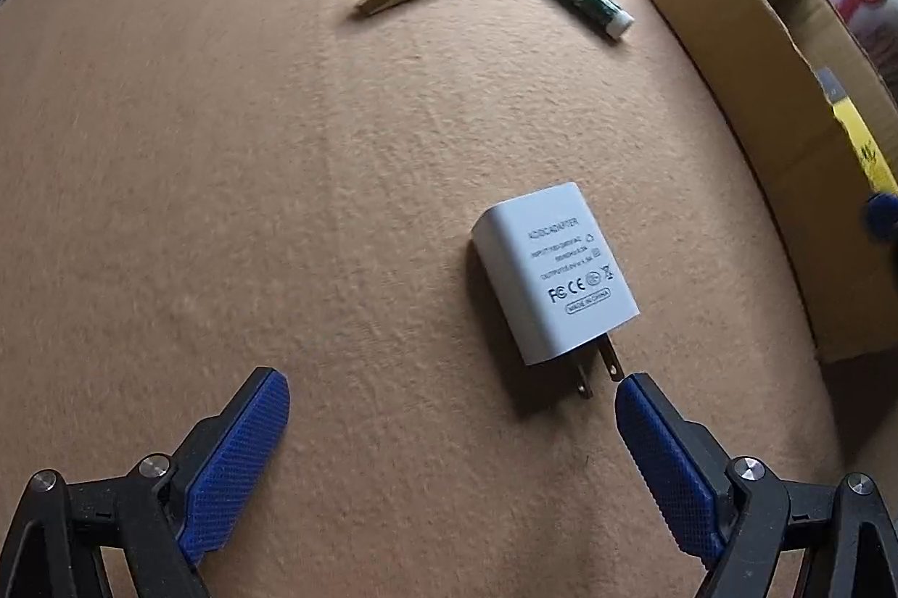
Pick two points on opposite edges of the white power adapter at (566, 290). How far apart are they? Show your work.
Physical size ≈ 3.8 cm
Opposite edges: (504, 317), (620, 268)
Size in pixels = √((620 - 504)² + (317 - 268)²) = 126 px
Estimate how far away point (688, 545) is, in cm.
6.5
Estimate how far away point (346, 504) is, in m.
0.109
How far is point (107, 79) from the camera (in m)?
0.133
